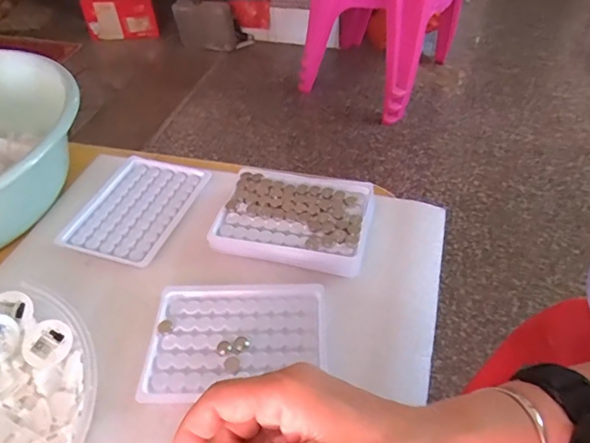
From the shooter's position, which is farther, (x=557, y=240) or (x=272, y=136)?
(x=272, y=136)

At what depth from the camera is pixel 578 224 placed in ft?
4.698

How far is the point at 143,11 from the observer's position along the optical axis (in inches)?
90.48

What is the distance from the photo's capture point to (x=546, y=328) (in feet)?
2.172

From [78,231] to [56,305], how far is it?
0.111 metres

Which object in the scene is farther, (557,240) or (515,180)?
(515,180)

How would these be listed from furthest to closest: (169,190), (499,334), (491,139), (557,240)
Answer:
(491,139)
(557,240)
(499,334)
(169,190)

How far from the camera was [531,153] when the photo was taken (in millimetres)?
1689

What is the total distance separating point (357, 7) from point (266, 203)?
1593 millimetres

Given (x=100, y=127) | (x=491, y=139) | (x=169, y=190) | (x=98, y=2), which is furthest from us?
(x=98, y=2)

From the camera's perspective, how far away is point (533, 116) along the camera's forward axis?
1.865 m

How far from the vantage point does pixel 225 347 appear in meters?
0.352

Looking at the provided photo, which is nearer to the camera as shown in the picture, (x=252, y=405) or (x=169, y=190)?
(x=252, y=405)

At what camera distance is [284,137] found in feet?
5.911

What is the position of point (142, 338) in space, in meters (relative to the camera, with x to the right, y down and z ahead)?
(-0.120, 0.092, 0.381)

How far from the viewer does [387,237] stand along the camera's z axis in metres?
0.426

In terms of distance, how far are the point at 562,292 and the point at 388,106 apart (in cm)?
88.7

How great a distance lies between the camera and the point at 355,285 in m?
0.386

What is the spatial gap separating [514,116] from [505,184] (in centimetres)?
47.4

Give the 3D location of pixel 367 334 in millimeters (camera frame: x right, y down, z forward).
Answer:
(54, 84, 362)

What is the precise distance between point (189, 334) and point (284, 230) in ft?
0.381

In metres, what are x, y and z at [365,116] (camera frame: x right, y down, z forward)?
(0.276, -0.408, 1.895)

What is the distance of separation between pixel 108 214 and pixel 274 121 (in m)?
1.442
